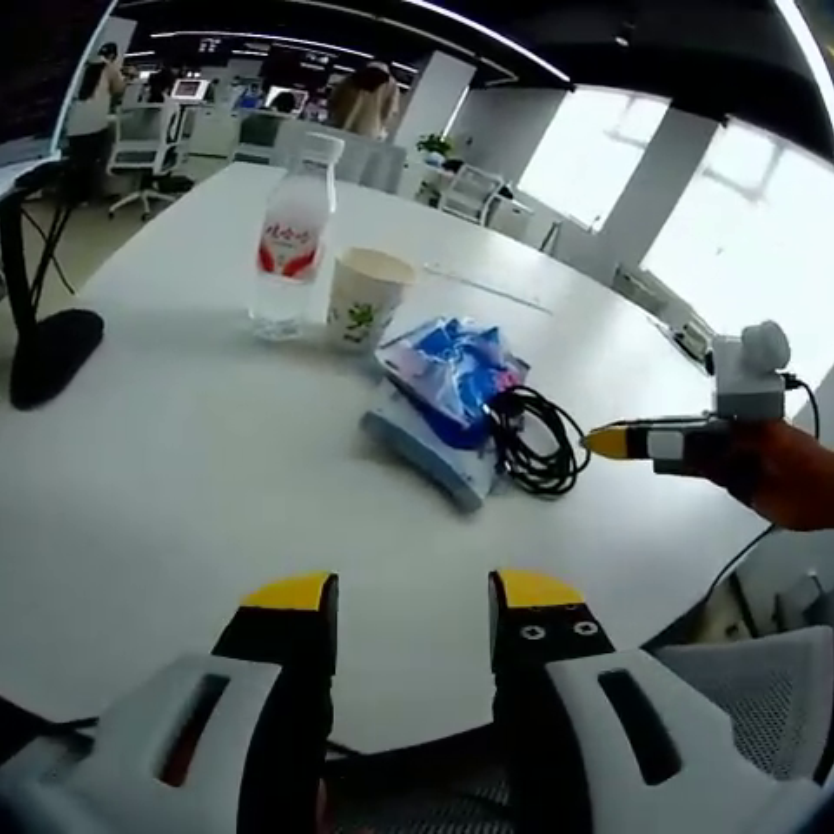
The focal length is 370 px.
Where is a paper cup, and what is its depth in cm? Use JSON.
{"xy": [374, 278], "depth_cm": 26.9}
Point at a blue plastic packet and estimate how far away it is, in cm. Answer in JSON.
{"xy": [450, 364], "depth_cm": 27.3}
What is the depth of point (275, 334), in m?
0.294
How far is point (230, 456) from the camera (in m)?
0.206
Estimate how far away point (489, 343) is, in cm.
36.0
